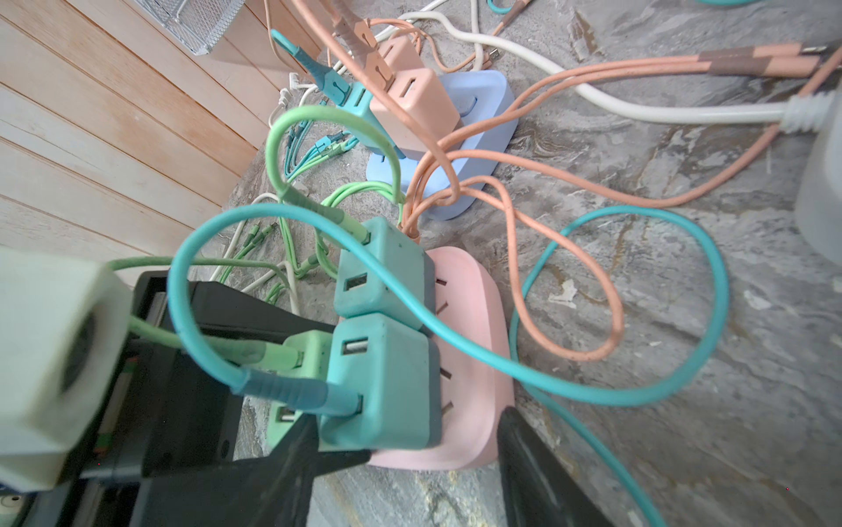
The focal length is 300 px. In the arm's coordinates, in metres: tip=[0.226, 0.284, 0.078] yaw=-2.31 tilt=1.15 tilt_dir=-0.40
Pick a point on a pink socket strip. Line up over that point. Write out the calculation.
Pink socket strip: at (478, 390)
Where the gripper would land: (397, 425)
Offset right in the image ≈ 0.015 m
Offset up in the image ≈ 0.013 m
Image right, in the arm's axes = (cos(yaw), sin(yaw)) = (cos(-2.31), sin(-2.31)) = (-0.674, -0.739)
Image up, in the arm's axes = (-sin(yaw), cos(yaw)) = (0.739, -0.674)
Move = offset right · image right + offset up · image up = 0.015 · (-0.674, -0.739) + 0.013 · (0.739, -0.674) = (-0.001, -0.020) m
New position = tip + move = (0.226, 0.284) + (-0.001, -0.020) = (0.225, 0.264) m
Length of the move = √((-0.001)² + (-0.020)²) = 0.02002 m
Lined up before the move (within 0.02 m)? 0.02002 ≥ 0.02, so no
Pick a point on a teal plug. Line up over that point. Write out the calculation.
Teal plug: at (384, 359)
Where the gripper would land: (397, 425)
Offset right in the image ≈ 0.000 m
Offset up in the image ≈ 0.018 m
Image right, in the arm's axes = (cos(yaw), sin(yaw)) = (cos(-2.31), sin(-2.31)) = (-0.674, -0.739)
Image up, in the arm's axes = (-sin(yaw), cos(yaw)) = (0.739, -0.674)
Move = offset right · image right + offset up · image up = 0.000 · (-0.674, -0.739) + 0.018 · (0.739, -0.674) = (0.013, -0.012) m
New position = tip + move = (0.226, 0.284) + (0.013, -0.012) = (0.239, 0.272) m
Length of the move = √(0.013² + (-0.012)²) = 0.018 m
Lined up before the move (within 0.02 m)? 0.018 < 0.02, so yes
